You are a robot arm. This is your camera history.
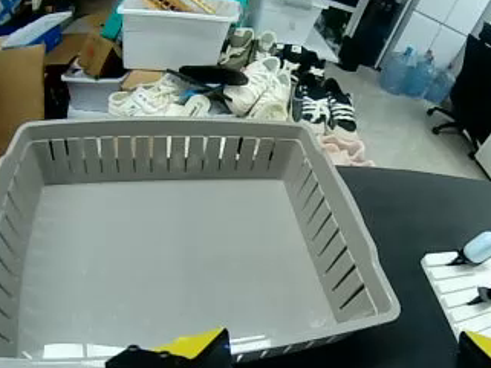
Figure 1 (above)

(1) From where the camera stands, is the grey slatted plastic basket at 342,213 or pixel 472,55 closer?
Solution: The grey slatted plastic basket at 342,213
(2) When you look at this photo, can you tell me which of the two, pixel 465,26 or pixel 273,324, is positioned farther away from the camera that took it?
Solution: Pixel 465,26
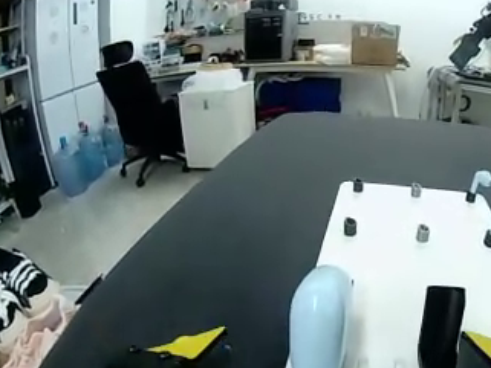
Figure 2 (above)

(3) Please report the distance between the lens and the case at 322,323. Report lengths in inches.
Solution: 4.5 inches
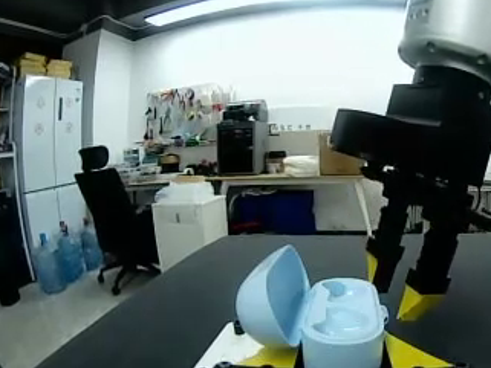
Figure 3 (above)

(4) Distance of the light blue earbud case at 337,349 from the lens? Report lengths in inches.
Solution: 3.1 inches
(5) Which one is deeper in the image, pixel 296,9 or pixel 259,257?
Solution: Pixel 296,9
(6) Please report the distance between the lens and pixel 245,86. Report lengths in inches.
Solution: 127.8 inches
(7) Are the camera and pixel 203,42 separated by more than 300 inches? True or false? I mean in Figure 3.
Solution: False
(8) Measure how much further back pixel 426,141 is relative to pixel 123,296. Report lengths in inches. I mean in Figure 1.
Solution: 77.6 inches
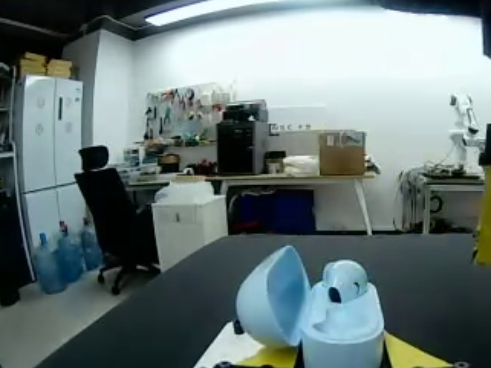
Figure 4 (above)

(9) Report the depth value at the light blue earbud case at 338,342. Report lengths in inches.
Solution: 3.1 inches
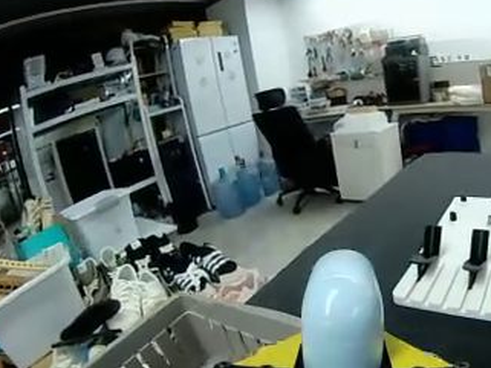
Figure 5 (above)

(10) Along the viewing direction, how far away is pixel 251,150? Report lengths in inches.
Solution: 150.4 inches
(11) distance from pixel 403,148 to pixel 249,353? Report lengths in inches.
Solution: 117.2 inches
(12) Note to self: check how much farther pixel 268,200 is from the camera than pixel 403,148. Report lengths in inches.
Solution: 22.1 inches
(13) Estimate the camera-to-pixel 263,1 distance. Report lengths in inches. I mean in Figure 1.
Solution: 47.9 inches
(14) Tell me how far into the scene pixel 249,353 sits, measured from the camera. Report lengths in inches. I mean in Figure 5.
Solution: 9.8 inches
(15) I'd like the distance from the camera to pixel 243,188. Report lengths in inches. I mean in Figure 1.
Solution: 15.5 inches
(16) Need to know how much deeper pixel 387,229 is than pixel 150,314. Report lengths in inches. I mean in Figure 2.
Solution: 1.3 inches
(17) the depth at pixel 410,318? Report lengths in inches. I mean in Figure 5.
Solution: 10.4 inches
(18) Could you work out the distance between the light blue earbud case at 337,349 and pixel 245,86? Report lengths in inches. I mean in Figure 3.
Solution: 131.3 inches
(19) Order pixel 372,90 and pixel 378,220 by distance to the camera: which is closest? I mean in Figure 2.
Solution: Pixel 378,220
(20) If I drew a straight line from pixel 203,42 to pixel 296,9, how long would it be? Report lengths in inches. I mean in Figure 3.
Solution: 41.8 inches
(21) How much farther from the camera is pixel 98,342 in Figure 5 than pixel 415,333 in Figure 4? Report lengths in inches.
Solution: 16.9 inches
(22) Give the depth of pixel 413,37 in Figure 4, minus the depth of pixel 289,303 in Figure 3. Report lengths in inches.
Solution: 97.2 inches
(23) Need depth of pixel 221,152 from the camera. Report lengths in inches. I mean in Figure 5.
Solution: 139.8 inches
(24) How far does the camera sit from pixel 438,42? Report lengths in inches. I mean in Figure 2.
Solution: 90.5 inches
